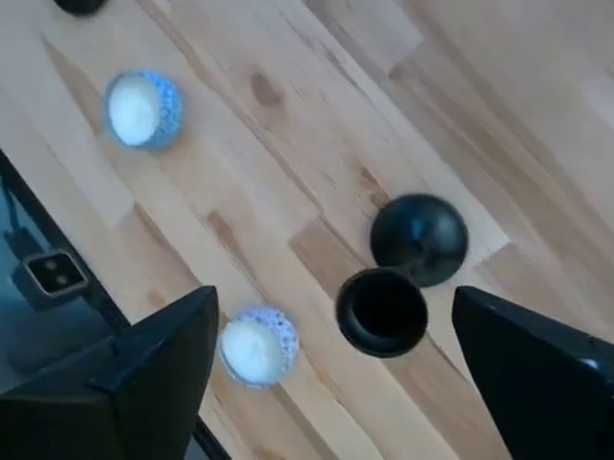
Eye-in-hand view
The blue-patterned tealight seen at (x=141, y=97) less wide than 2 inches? Nope
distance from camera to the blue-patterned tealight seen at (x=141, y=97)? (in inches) Approximately 12.9 inches
